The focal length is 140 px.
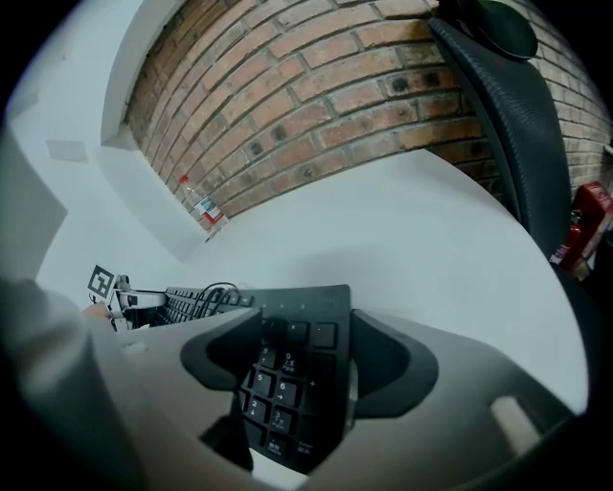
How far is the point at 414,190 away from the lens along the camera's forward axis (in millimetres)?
168

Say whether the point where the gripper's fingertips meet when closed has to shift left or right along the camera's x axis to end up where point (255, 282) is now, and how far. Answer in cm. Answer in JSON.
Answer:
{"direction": "left", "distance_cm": 6.2}

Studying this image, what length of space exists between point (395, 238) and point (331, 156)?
27.3 cm

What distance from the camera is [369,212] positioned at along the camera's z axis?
0.181m

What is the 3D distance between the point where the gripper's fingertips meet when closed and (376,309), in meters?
0.061

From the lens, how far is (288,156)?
13.37 inches

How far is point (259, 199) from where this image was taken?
0.453 metres

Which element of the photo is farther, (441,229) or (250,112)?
(250,112)

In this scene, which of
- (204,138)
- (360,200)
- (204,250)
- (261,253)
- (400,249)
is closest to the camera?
(400,249)

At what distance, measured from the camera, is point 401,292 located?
9.7 centimetres

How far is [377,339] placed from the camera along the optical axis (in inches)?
2.75

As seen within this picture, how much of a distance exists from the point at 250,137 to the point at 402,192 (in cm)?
37.0

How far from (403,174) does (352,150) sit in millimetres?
143

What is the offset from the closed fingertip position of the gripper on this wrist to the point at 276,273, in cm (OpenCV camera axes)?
(-3.1, -1.1, 7.5)

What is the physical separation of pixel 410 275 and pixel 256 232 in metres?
0.287

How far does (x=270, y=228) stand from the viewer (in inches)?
11.26

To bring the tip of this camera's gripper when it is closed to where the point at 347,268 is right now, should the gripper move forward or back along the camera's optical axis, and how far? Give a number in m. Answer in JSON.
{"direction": "forward", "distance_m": 0.032}

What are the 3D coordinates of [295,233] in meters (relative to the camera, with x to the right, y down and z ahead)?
(-0.016, -0.011, 0.229)

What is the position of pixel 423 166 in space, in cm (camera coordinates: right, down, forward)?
(20.5, -12.9, 19.6)

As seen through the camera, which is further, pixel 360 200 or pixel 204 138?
pixel 204 138

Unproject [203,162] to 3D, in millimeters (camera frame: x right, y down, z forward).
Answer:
(-335, -257, 386)

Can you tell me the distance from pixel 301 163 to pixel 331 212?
20.4cm

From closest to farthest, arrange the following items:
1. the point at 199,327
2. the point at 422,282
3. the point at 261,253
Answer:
the point at 199,327, the point at 422,282, the point at 261,253

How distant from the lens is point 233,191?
0.448m

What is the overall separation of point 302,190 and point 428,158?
0.957 ft

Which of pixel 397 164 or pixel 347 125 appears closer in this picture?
pixel 397 164

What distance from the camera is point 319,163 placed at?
337 millimetres
